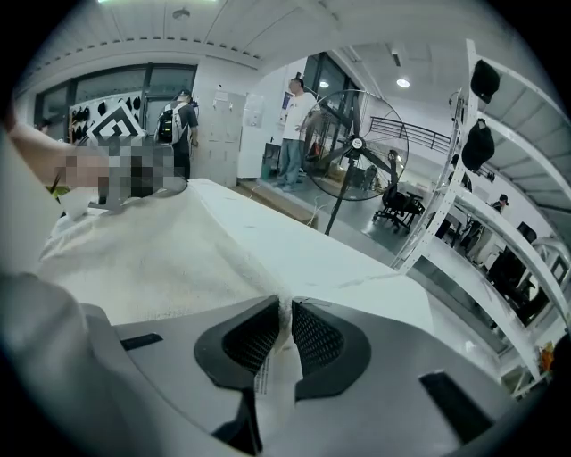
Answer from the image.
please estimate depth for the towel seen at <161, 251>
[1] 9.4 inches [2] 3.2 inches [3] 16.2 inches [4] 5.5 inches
[4] 5.5 inches
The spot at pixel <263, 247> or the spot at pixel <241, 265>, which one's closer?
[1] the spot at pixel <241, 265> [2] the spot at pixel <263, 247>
[1] the spot at pixel <241, 265>
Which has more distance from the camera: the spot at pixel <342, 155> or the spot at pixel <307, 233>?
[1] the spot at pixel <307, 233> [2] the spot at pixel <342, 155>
[2] the spot at pixel <342, 155>
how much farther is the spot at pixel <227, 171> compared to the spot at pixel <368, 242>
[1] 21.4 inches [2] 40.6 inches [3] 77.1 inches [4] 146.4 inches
[2] 40.6 inches
